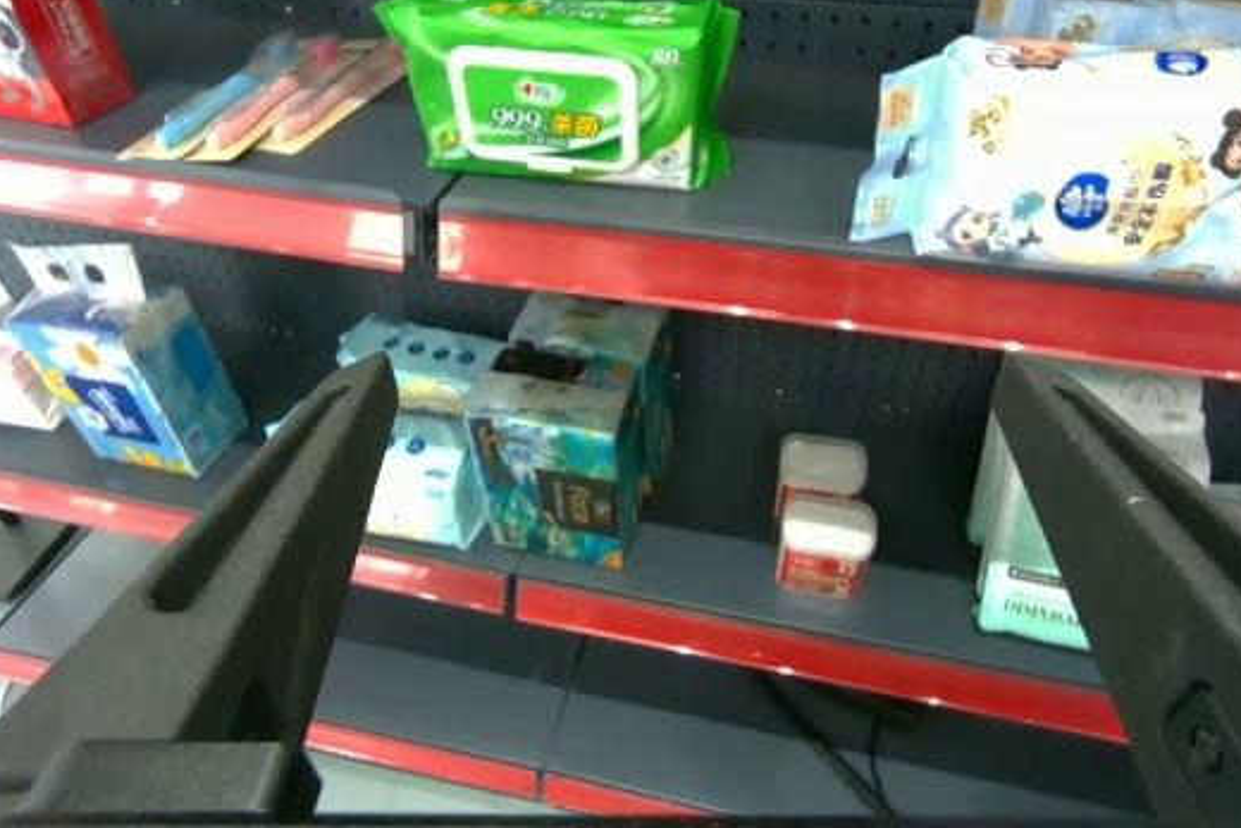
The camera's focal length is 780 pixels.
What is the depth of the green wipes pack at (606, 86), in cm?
46.8
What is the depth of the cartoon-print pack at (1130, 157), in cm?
37.9
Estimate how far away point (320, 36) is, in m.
0.66
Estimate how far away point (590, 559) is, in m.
0.74
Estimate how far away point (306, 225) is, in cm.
49.6
